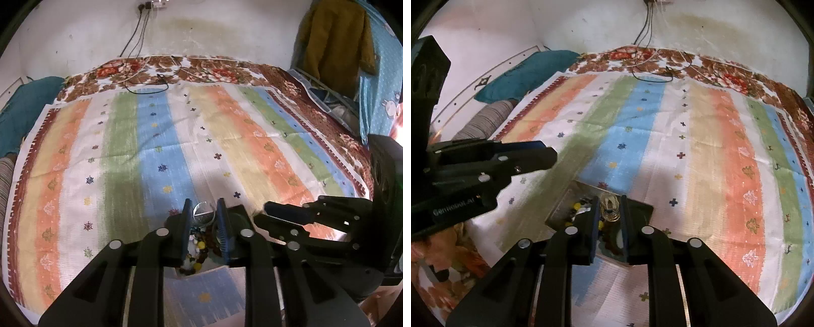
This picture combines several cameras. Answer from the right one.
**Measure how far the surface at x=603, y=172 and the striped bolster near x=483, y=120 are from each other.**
62.9 centimetres

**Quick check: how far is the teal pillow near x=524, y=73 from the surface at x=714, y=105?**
94.0 centimetres

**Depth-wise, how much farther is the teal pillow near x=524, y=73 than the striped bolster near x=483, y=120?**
15.5 centimetres

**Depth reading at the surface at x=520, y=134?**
47.2 centimetres

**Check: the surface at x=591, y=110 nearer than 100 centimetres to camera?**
yes

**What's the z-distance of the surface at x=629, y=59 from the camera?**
75.3 centimetres

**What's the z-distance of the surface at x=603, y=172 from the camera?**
33.2 centimetres

